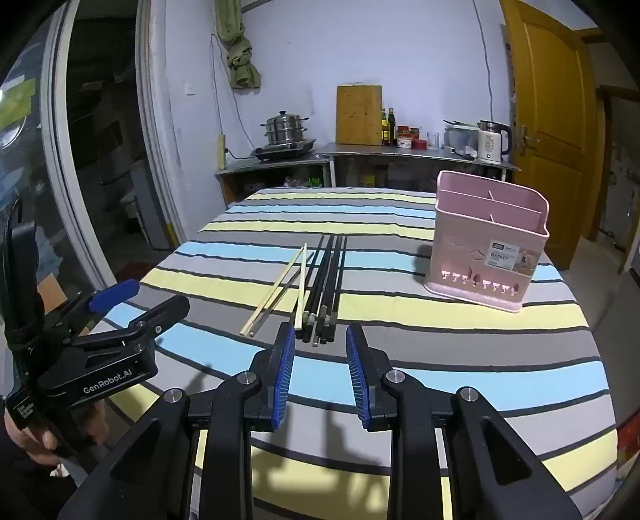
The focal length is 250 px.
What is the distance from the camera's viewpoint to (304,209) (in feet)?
1.89

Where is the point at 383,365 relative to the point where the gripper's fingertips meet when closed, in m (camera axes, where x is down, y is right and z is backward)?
(0.000, 0.024, 0.043)

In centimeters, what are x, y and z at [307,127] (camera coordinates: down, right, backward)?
(-101.6, -7.7, -157.9)

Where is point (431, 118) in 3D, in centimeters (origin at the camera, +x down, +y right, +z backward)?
(-101.3, 76.9, -131.4)

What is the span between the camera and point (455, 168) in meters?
1.32

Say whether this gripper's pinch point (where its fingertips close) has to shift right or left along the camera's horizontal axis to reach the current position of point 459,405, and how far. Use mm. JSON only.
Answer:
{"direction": "right", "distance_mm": 43}

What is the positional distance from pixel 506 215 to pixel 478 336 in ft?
0.49

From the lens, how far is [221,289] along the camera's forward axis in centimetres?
34.4

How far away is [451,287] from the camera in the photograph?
280mm

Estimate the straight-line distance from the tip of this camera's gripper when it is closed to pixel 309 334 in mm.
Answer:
136

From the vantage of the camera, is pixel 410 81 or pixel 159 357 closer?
pixel 159 357

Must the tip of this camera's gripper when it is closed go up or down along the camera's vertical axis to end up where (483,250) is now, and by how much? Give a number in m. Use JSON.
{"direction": "up", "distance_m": 0.056}

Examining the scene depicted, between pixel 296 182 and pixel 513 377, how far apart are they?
4.660 ft

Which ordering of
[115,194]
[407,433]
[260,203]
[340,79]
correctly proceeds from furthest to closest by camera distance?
[115,194] → [340,79] → [260,203] → [407,433]

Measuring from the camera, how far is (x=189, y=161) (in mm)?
1182

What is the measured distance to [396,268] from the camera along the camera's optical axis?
0.34 m

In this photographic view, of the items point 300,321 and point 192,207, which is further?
point 192,207

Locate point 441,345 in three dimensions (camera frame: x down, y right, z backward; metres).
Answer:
(0.080, 0.127, -0.223)

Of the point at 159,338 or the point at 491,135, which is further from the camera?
the point at 491,135

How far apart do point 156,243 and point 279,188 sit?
1.74 meters

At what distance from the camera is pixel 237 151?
157.1 centimetres

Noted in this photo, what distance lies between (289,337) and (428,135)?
1.70 m

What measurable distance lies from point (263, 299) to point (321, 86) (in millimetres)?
1693

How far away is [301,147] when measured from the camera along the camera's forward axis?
4.241 ft

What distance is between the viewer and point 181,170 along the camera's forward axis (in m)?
1.16

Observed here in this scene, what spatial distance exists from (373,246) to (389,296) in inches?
4.93

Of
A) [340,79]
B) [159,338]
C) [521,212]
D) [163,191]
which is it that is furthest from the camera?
[340,79]
